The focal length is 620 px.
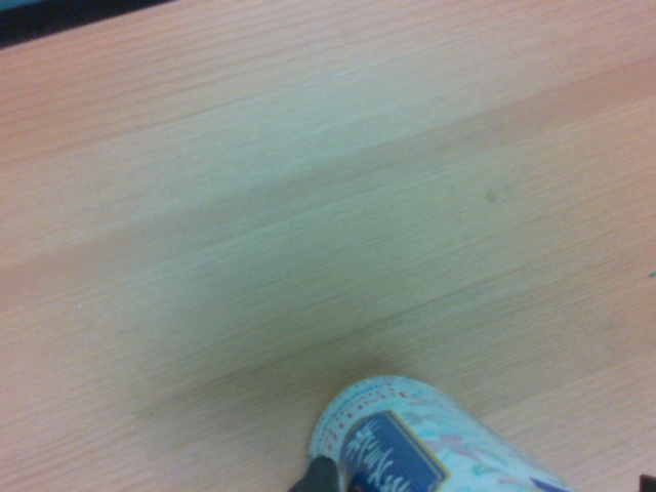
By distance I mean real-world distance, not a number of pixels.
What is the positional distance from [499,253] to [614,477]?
0.080 meters

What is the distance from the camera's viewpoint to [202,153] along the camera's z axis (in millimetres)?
190

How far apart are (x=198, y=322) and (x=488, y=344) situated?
0.298 ft

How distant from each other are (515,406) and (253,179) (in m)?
0.109

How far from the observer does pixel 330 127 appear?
196mm

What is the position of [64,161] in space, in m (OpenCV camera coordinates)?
(-0.078, -0.023, 0.184)

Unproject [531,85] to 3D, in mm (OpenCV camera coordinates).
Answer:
(66, -51, 206)

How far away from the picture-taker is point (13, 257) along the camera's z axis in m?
0.182

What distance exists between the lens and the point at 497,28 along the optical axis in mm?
205

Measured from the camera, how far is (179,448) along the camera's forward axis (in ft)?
0.603

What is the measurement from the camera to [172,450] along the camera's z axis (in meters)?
0.184

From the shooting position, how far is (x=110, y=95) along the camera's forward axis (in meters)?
0.187

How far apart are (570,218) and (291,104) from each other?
0.321 ft

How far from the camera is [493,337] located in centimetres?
19.8

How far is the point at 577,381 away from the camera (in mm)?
201

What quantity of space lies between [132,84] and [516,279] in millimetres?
134

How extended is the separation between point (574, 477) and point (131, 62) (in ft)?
0.617

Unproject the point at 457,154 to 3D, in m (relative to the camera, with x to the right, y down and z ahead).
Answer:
(0.041, -0.028, 0.201)
